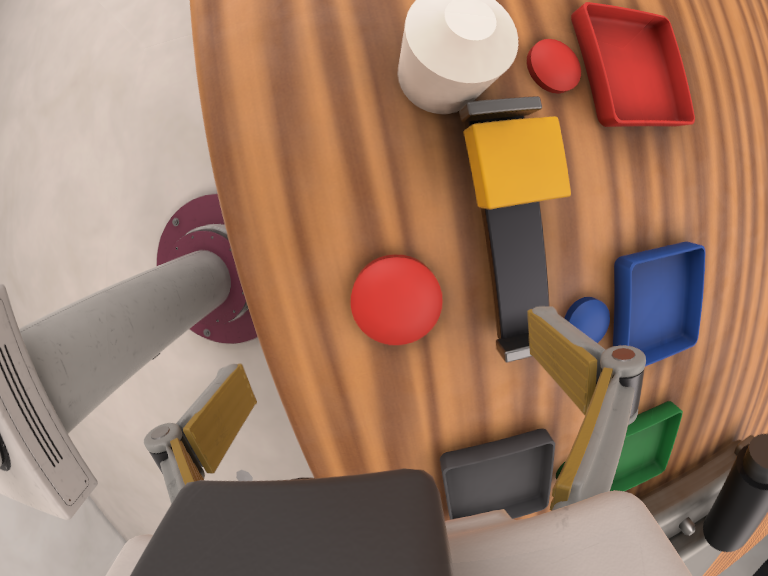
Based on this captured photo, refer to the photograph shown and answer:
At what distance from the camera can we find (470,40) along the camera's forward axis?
0.146 meters

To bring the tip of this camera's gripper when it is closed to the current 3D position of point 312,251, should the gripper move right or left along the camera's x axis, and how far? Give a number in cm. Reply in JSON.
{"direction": "left", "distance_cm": 5.7}

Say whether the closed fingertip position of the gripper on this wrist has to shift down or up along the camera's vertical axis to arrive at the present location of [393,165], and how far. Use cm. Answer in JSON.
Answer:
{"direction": "up", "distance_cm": 12.9}

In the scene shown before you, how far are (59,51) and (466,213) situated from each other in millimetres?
1779

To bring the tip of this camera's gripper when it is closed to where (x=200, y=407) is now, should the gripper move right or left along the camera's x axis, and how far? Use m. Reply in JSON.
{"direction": "left", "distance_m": 0.077}

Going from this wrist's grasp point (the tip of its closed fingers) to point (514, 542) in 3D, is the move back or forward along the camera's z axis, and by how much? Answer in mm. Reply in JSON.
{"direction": "back", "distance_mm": 131}

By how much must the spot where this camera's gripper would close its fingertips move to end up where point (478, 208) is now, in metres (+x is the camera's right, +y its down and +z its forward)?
(0.074, -0.099, 0.100)

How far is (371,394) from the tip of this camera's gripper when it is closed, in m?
0.156

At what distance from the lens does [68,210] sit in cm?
97.7

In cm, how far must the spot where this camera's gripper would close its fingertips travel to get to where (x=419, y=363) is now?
14.2

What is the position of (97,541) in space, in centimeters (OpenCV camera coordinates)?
(-182.4, 161.4, 130.3)

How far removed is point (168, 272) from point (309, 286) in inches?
22.16

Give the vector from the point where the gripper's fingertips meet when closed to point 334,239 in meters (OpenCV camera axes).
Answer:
(-0.039, -0.074, 0.105)

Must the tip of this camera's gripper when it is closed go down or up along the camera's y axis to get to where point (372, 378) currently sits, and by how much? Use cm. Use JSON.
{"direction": "down", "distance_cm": 4.5}

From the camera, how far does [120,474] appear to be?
1.334m

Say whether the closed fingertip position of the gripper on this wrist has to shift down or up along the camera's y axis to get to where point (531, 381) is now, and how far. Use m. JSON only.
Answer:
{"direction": "down", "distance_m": 0.054}

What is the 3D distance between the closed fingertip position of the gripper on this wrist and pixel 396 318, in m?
0.101

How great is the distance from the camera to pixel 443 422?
1.056 feet

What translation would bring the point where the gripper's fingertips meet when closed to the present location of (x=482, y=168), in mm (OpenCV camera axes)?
(60, -110, 36)

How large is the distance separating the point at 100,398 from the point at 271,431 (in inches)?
35.36
